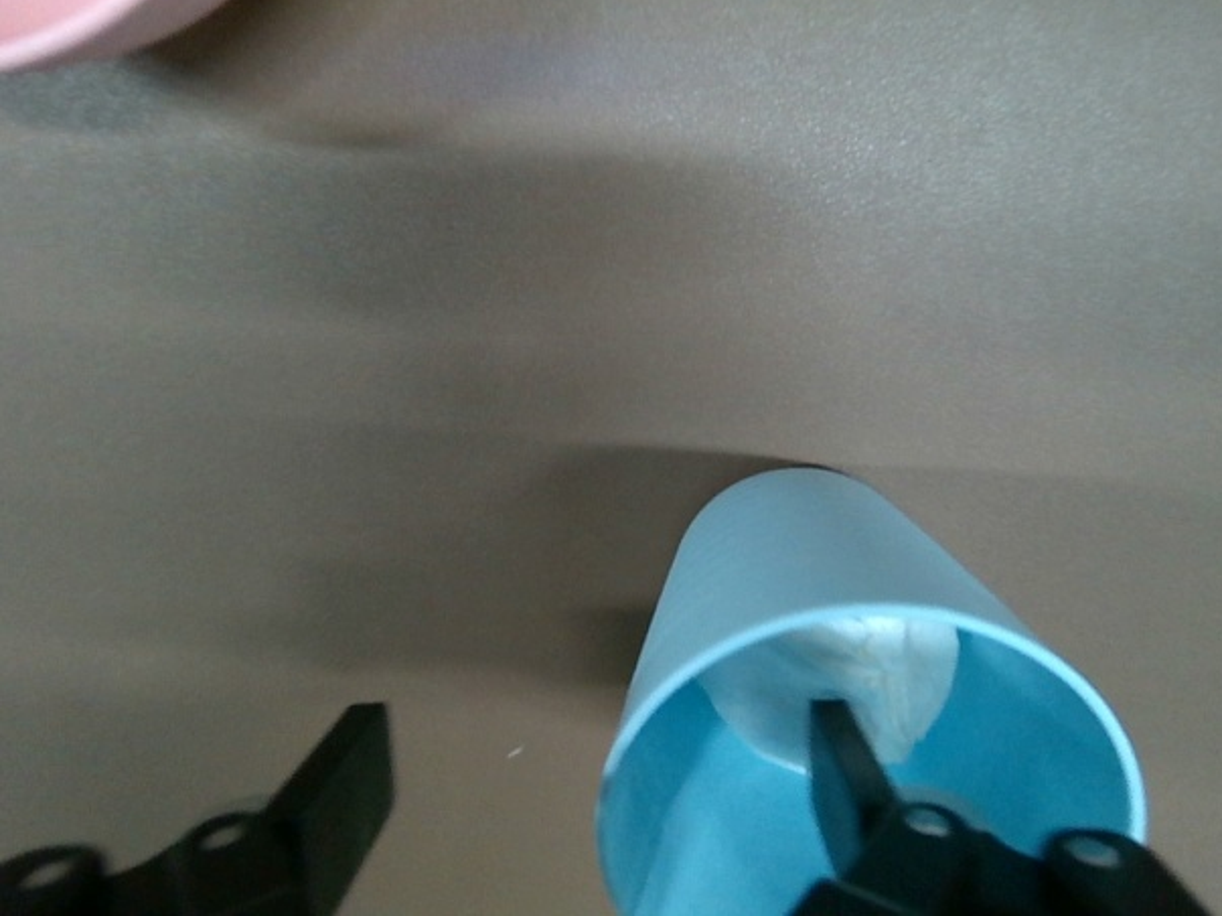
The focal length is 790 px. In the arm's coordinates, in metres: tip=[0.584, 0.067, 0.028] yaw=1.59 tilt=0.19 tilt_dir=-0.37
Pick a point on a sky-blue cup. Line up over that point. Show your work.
Sky-blue cup: pixel (710, 833)
Going straight down, the gripper lands at: (618, 630)
Offset right in the picture: about 0.023 m
Offset up in the picture: about -0.013 m
Picture right, in the arm's axes = (cos(yaw), sin(yaw)) = (cos(1.59), sin(1.59)) = (-0.019, 1.000)
Picture up, in the arm's axes = (-sin(yaw), cos(yaw)) = (-1.000, -0.019)
Move = offset right * picture right + offset up * picture up = 0.023 * (-0.019, 1.000) + (-0.013) * (-1.000, -0.019) = (0.013, 0.023) m
Goal = tip + move = (0.584, 0.067) + (0.013, 0.023) = (0.597, 0.090) m
Distance to move = sqrt(0.013^2 + 0.023^2) = 0.026 m
Already lined up (within 0.02 m)? 0.026 >= 0.02, so no
